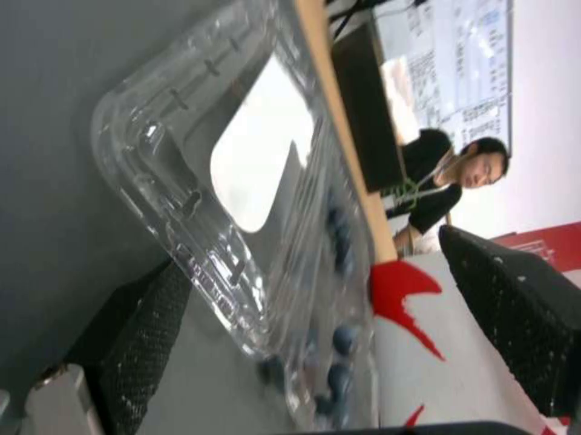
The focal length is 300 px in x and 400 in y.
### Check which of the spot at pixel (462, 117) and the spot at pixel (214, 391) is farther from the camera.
spot at pixel (462, 117)

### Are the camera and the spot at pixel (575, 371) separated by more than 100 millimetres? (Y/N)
N

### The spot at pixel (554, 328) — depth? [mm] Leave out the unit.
65

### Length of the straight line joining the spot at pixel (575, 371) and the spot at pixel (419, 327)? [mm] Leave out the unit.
331

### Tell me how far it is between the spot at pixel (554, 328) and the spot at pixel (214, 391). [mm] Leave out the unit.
119

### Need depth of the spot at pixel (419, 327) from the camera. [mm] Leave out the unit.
369

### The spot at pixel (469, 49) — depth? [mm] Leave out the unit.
2119

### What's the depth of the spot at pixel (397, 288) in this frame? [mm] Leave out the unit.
412

